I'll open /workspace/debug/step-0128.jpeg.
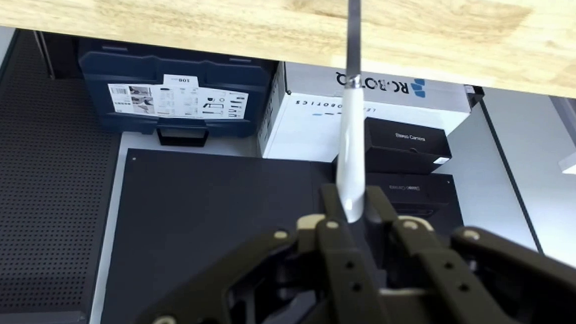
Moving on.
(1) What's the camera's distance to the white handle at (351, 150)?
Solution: 6.2 inches
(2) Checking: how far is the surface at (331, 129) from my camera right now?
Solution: 32.6 inches
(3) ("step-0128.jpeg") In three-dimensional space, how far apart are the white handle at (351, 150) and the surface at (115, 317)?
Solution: 28.3 inches
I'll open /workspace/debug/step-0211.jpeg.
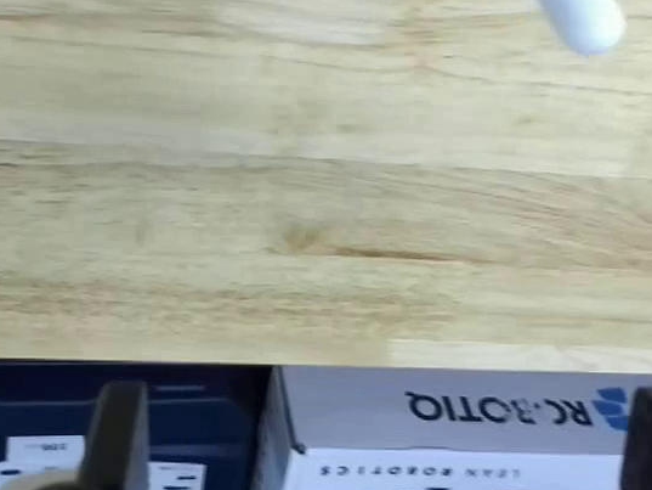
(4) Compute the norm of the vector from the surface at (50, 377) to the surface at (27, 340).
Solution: 13.4 inches
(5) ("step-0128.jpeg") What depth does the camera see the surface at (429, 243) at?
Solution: 4.5 inches
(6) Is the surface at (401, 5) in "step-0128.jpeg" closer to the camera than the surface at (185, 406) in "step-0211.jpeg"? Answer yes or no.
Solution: yes
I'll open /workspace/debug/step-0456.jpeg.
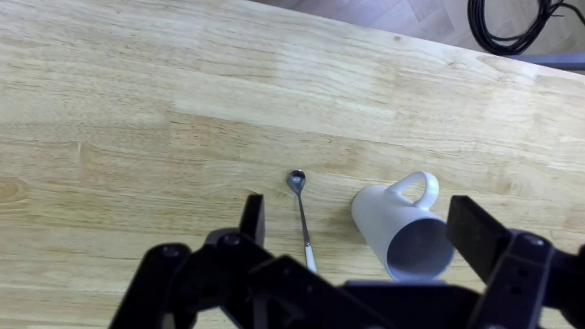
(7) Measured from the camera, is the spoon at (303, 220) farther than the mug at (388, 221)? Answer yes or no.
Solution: yes
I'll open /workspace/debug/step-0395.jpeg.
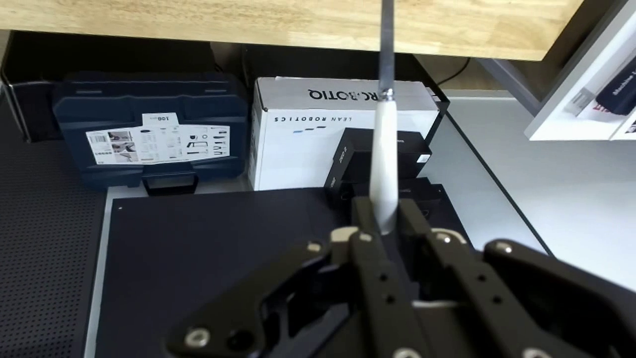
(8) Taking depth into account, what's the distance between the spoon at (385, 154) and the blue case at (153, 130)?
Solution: 29.4 inches
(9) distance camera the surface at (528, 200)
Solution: 47.3 inches
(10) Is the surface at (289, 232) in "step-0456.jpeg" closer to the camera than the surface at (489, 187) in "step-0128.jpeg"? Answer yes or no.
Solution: yes
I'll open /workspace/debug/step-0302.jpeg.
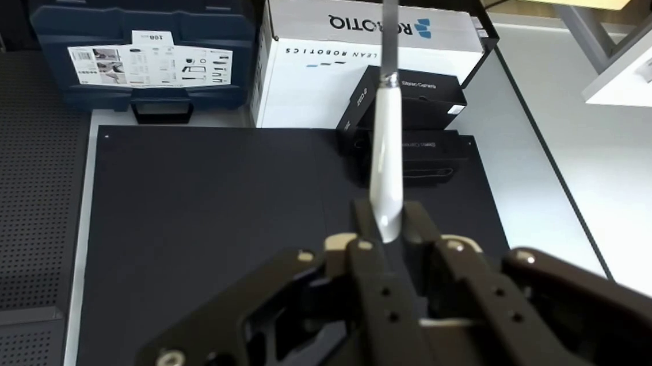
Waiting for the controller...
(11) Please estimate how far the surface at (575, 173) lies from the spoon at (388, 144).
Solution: 48.6 inches
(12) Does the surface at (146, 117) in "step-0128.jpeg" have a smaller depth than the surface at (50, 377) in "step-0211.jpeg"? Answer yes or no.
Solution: no
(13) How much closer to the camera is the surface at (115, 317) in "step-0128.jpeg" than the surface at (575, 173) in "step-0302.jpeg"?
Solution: 19.6 inches
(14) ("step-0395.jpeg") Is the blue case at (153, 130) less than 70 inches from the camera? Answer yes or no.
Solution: yes
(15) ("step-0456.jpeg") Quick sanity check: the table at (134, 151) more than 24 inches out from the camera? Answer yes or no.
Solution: no
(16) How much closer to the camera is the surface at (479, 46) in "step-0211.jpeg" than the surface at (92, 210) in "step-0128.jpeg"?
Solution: 17.2 inches
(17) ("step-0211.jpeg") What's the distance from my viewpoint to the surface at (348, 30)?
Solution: 14.5 inches
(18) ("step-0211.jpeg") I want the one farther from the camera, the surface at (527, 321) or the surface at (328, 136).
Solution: the surface at (527, 321)
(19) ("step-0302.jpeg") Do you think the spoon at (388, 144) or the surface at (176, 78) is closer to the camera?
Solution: the spoon at (388, 144)
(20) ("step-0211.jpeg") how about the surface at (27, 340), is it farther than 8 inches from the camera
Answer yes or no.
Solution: yes
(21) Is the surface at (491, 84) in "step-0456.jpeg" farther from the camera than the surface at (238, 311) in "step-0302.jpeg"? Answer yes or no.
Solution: yes
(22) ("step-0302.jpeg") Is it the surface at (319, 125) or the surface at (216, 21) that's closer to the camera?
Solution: the surface at (216, 21)
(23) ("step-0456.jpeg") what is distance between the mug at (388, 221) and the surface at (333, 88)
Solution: 7.0 inches
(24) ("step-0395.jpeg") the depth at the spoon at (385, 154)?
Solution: 6.2 inches
